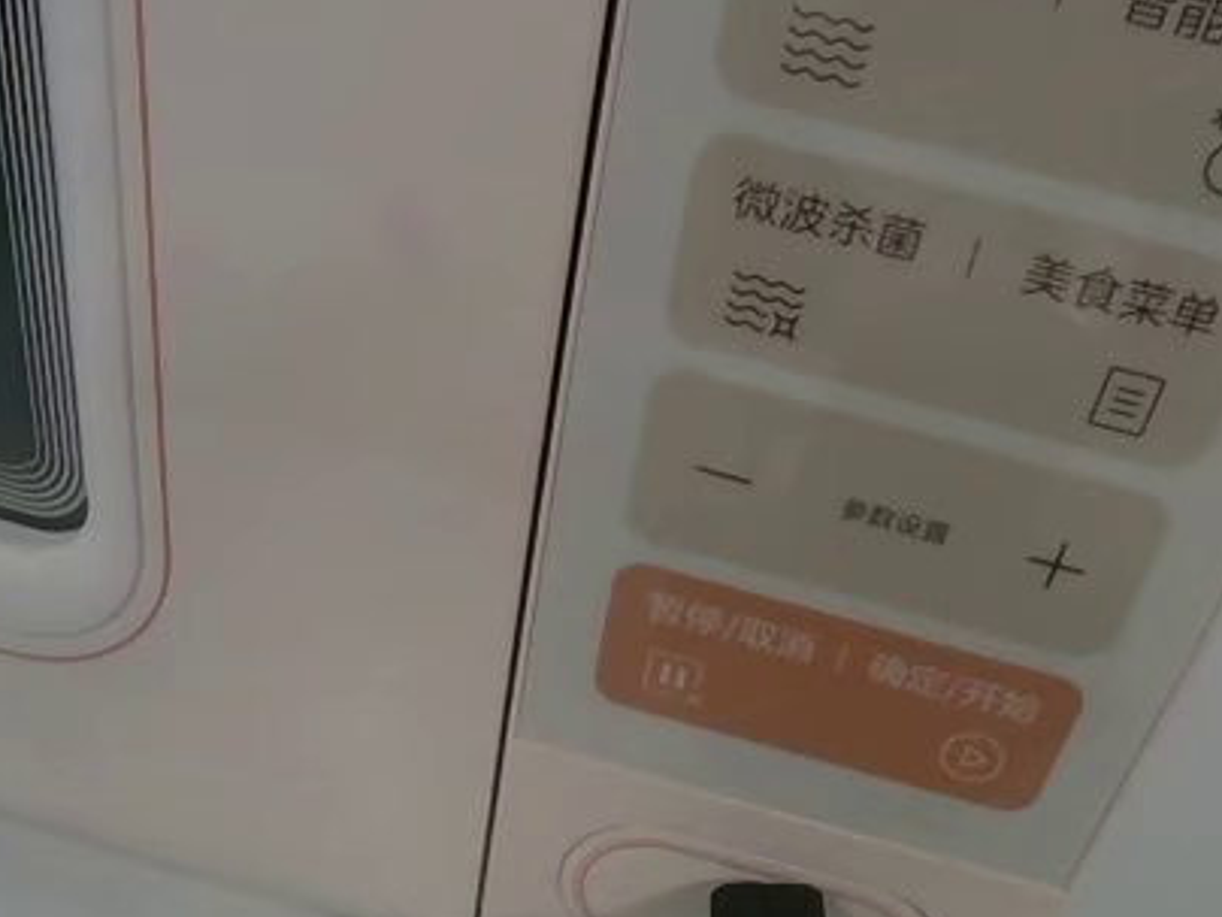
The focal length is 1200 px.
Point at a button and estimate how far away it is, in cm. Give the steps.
Location: (1026, 555)
Endpoints: (641, 450), (1140, 585)
Size in pixels = √((1140 − 641)² + (585 − 450)²) = 517 px
Real size ≈ 5.8 cm
Distance = focal length × real size ÷ size in pixels = 1200 × 5.8 ÷ 517 = 13.5 cm
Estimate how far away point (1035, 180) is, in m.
0.112
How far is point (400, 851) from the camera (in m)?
0.179
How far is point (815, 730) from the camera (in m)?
0.151
